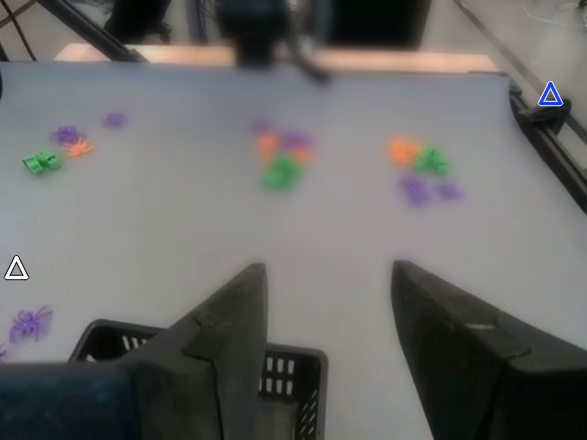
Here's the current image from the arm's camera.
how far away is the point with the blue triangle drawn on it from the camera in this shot 246.1cm
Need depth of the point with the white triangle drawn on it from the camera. 34.7cm
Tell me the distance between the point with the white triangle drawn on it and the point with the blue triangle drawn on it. 293.1cm
